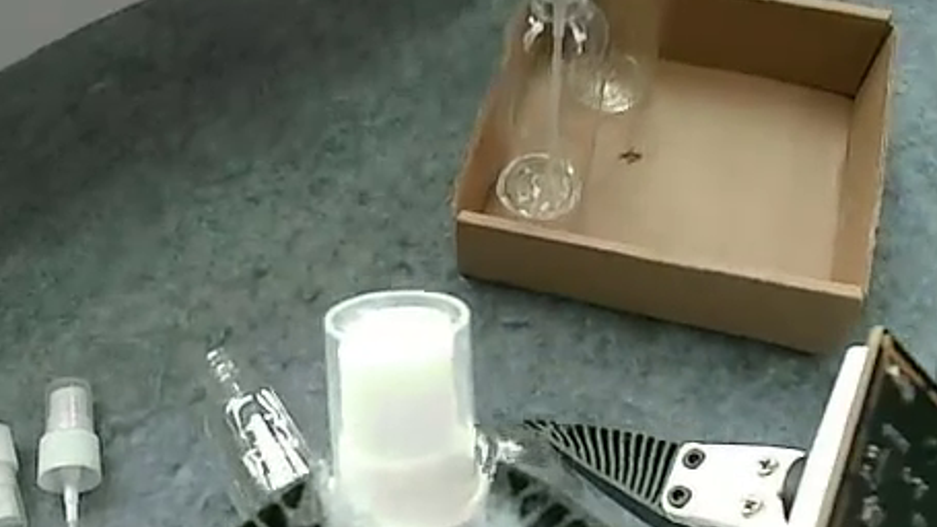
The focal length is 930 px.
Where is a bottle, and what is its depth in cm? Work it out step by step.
Pixel: (559, 38)
Edge pixels: (511, 36), (605, 47)
Size in the image = sqrt((605 - 511)^2 + (47 - 36)^2) = 95 px
Physical size ≈ 3.5 cm
Depth = focal length * physical size / size in the image = 930 * 3.5 / 95 = 34.3 cm
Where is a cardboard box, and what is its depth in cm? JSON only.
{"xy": [736, 229], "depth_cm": 39.7}
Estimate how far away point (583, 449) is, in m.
0.245
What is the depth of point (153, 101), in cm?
45.8
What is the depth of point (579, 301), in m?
0.386
